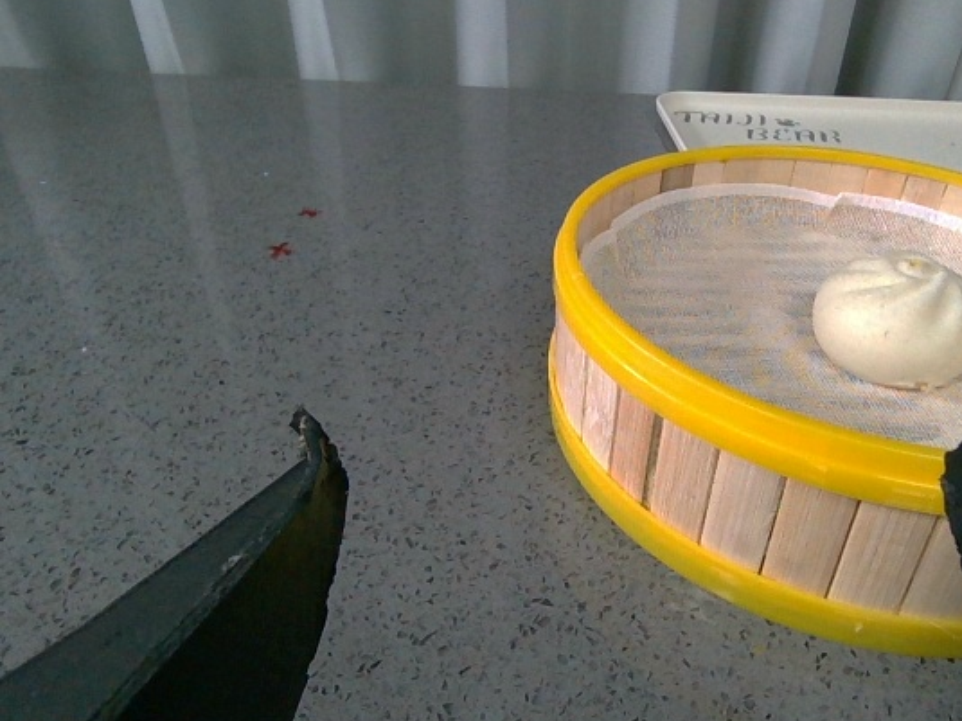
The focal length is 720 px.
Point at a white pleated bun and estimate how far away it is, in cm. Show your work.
Position in the image: (899, 322)
Edges: (900, 252), (900, 387)
Size in the image = 387 - 252 = 135 px
Real size ≈ 4.9 cm
Distance from the camera = focal length · real size / size in the image = 720 · 4.9 / 135 = 26.1 cm
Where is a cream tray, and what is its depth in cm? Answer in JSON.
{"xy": [935, 123], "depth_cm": 65.0}
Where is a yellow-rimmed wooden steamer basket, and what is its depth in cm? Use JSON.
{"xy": [756, 491], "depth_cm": 18.5}
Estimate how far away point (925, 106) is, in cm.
66.1
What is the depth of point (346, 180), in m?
0.465
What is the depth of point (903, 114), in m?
0.660
